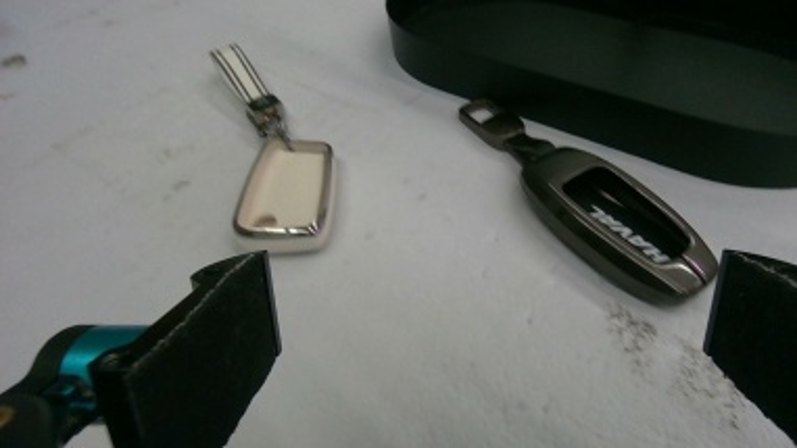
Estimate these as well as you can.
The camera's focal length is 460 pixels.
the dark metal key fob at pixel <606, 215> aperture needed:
3.9 centimeters
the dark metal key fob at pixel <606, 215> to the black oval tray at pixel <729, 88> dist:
13.9 centimeters
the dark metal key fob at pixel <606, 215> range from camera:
18.8 centimeters
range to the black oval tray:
25.4 centimeters
